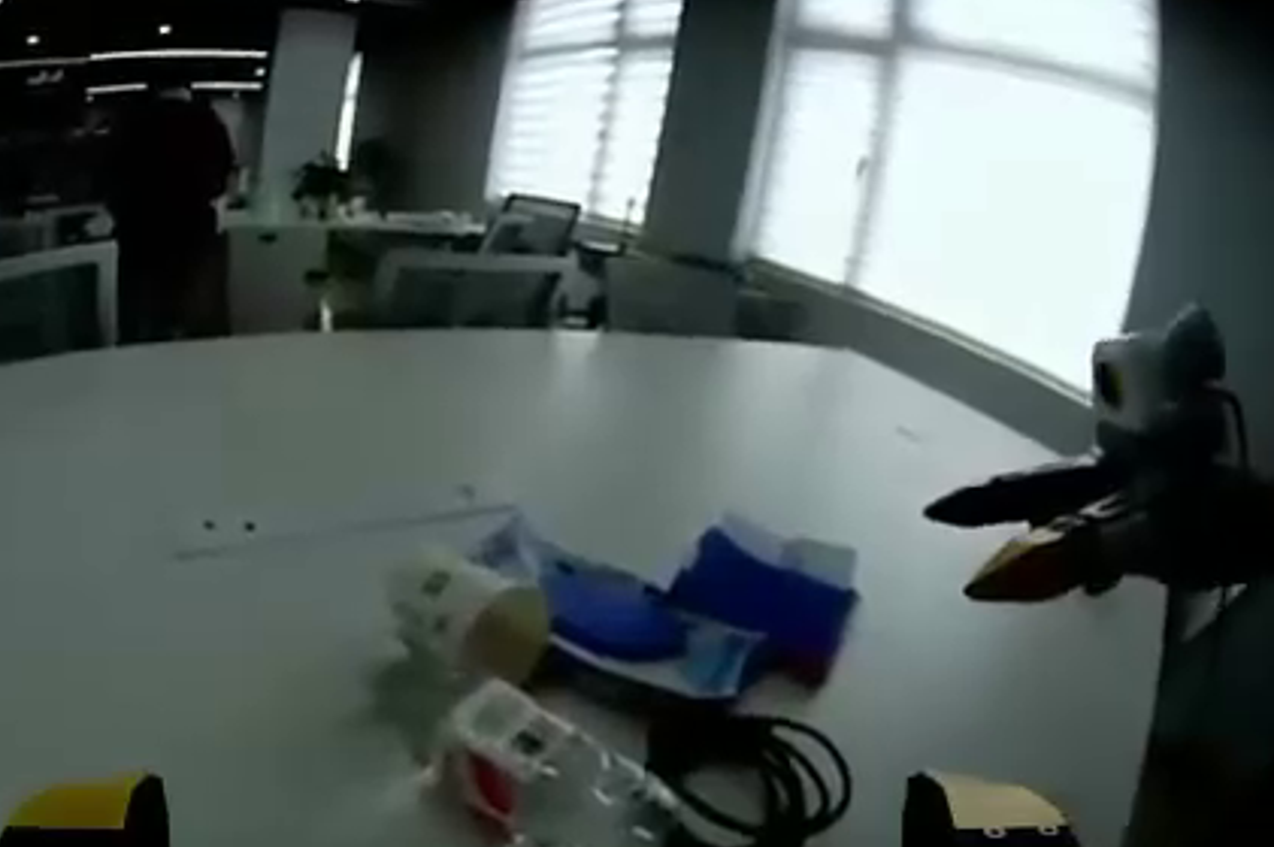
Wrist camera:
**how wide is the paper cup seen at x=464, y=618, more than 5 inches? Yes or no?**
No

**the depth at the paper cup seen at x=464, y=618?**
13.6 inches

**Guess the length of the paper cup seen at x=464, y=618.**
4.0 inches

